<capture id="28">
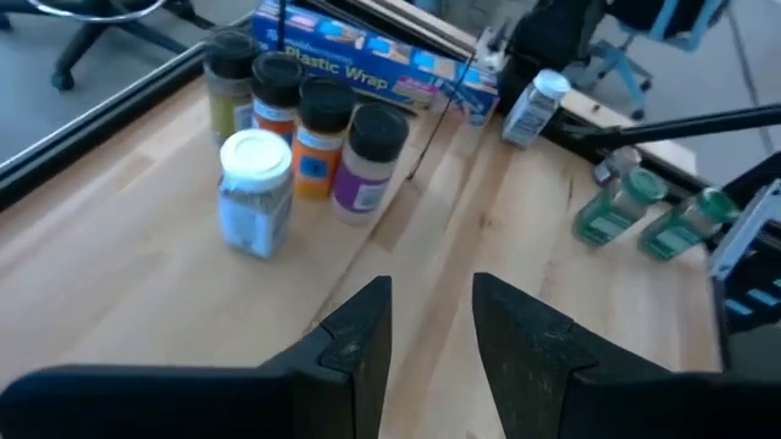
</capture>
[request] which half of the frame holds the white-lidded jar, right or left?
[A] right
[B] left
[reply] [B]
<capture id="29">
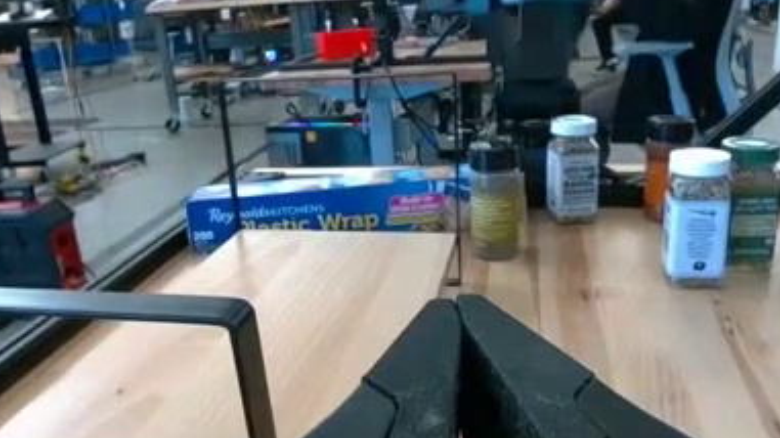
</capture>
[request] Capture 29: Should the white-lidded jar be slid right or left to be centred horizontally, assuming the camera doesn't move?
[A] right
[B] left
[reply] [B]
